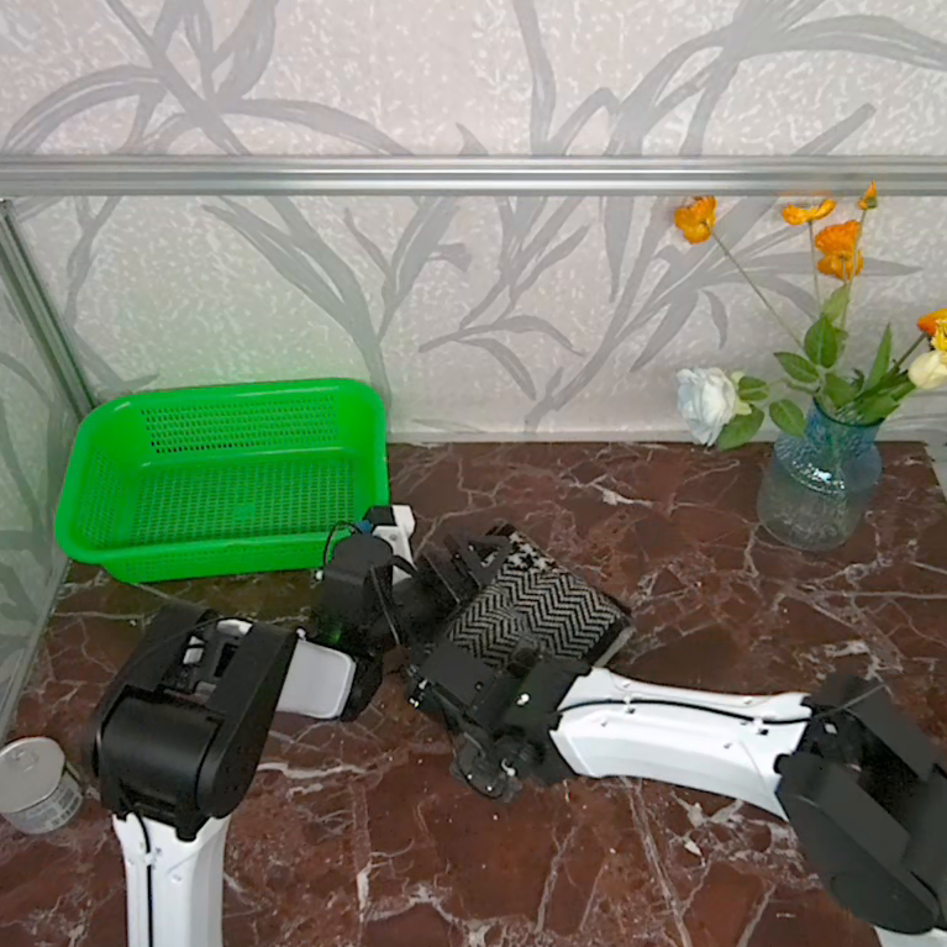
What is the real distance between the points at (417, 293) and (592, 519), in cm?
35.4
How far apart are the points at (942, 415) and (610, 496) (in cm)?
48.9
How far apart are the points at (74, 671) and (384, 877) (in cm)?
42.8
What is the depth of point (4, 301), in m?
1.048
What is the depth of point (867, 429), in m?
1.006
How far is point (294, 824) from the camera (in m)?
0.903
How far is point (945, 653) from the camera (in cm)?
103.0
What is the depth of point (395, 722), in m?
0.971
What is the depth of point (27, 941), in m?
0.831
